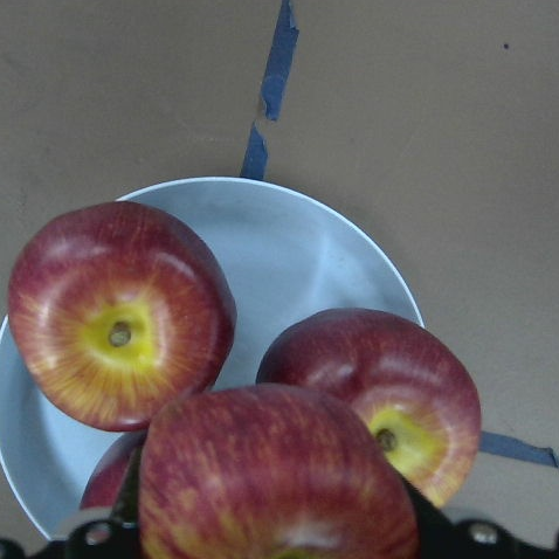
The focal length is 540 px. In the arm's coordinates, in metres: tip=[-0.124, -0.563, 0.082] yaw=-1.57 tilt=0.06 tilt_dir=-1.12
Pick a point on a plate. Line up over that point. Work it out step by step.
Plate: pixel (309, 236)
Going straight down, the gripper lands at: (235, 395)
Error right in the picture ≈ 0.031 m
Error up in the picture ≈ 0.071 m
Picture right, in the arm's axes = (cos(yaw), sin(yaw)) = (cos(-1.57), sin(-1.57)) = (0.001, -1.000)
Picture up, in the arm's axes = (-sin(yaw), cos(yaw)) = (1.000, 0.001)
Move = error right × picture right + error up × picture up = 0.031 × (0.001, -1.000) + 0.071 × (1.000, 0.001) = (0.071, -0.031) m
Target = tip + move = (-0.124, -0.563) + (0.071, -0.031) = (-0.053, -0.594) m
Length of the move = √(0.071² + (-0.031)²) = 0.077 m
Lined up already (within 0.02 m)? 0.077 ≥ 0.02, so no
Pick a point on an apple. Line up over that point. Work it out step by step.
Apple: pixel (274, 471)
Going straight down, the gripper lands at: (235, 395)
Error right in the picture ≈ -0.003 m
Error up in the picture ≈ 0.024 m (measured parallel to the ground, though from here the point appears below the landing spot)
Picture right, in the arm's axes = (cos(yaw), sin(yaw)) = (cos(-1.57), sin(-1.57)) = (0.001, -1.000)
Picture up, in the arm's axes = (-sin(yaw), cos(yaw)) = (1.000, 0.001)
Move = error right × picture right + error up × picture up = -0.003 × (0.001, -1.000) + 0.024 × (1.000, 0.001) = (0.024, 0.003) m
Target = tip + move = (-0.124, -0.563) + (0.024, 0.003) = (-0.100, -0.560) m
Length of the move = √(0.024² + 0.003²) = 0.024 m
Lined up already (within 0.02 m)? 0.024 ≥ 0.02, so no
